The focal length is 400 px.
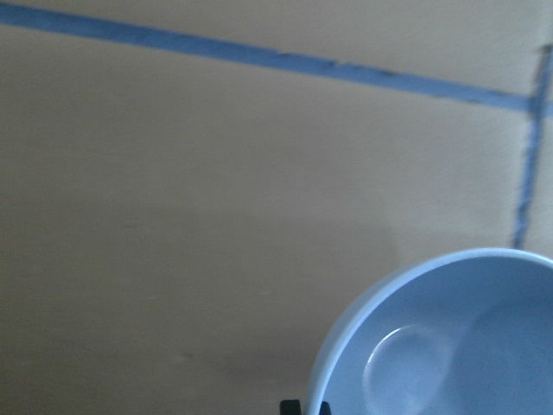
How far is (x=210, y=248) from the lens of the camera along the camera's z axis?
0.211 metres

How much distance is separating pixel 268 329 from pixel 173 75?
0.143 m

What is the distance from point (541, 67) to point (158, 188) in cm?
24.1

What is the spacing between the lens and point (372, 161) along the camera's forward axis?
0.227 meters

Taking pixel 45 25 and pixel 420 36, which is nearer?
pixel 45 25

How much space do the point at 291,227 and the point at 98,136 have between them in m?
0.109

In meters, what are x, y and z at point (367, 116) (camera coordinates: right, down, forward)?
(0.051, -0.052, 0.225)

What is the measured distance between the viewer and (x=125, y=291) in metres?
0.204

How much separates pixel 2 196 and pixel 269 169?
0.129 meters

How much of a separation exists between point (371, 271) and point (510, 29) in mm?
168

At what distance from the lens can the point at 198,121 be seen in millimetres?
206

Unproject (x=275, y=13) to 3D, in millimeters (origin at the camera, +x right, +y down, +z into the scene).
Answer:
(-1, -103, 211)

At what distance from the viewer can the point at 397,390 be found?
200 millimetres

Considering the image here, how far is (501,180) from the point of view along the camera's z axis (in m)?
0.246

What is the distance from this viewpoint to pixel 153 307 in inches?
8.14

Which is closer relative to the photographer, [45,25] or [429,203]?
[45,25]

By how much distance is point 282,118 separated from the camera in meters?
0.215

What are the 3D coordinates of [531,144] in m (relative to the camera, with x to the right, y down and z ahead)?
(0.158, -0.040, 0.249)

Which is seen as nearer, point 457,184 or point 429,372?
point 429,372

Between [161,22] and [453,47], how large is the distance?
0.538 feet

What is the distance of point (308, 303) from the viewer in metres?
0.224
